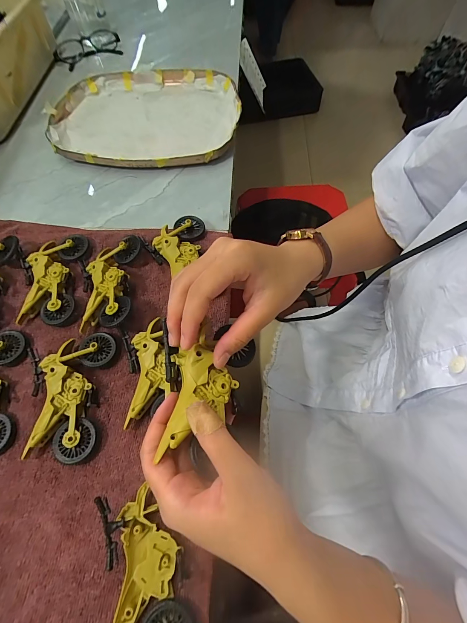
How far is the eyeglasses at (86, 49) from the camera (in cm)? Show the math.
Opposite edges: (55, 60), (120, 39)
Physical span ≈ 13.9 cm
Apparent span = √((120 − 55)² + (60 − 39)²) = 68 px
Focal length ≈ 290 px
Depth = focal length × physical span ÷ apparent span = 290 × 13.9 ÷ 68 = 59.3 cm
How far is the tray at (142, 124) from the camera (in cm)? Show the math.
Opposite edges: (47, 119), (239, 118)
Physical span ≈ 31.7 cm
Apparent span = √((239 − 47)² + (119 − 118)²) = 192 px
Depth = focal length × physical span ÷ apparent span = 290 × 31.7 ÷ 192 = 47.9 cm
